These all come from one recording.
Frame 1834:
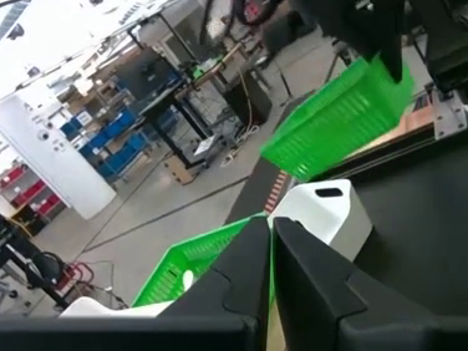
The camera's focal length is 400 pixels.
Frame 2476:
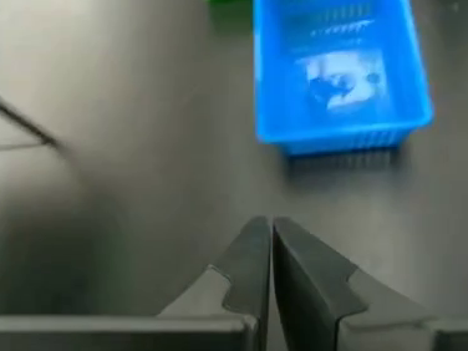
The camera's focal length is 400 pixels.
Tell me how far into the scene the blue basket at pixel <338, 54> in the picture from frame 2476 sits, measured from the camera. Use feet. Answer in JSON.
{"estimate_ft": 1.2}
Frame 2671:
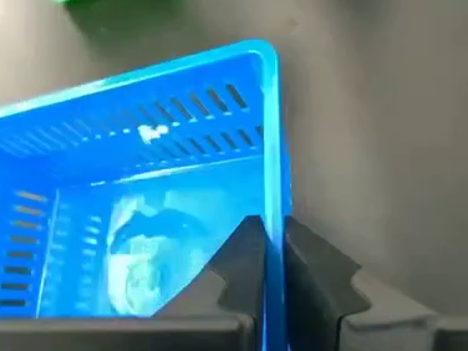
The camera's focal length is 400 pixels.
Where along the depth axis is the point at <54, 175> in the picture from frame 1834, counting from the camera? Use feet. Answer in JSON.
{"estimate_ft": 15.0}
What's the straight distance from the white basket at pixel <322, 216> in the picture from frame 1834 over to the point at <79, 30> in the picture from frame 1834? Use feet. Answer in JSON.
{"estimate_ft": 15.3}
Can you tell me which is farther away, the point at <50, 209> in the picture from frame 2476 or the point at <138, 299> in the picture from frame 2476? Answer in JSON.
{"estimate": "point at <50, 209> in the picture from frame 2476"}
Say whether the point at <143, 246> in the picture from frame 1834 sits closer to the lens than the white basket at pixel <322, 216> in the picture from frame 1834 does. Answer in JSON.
{"estimate": false}
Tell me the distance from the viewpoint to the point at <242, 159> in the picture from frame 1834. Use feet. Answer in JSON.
{"estimate_ft": 11.9}
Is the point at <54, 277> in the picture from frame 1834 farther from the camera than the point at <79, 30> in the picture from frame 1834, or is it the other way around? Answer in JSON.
{"estimate": "point at <79, 30> in the picture from frame 1834"}
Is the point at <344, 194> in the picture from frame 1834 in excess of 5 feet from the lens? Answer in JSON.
{"estimate": false}
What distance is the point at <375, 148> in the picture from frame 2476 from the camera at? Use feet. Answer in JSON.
{"estimate_ft": 1.0}
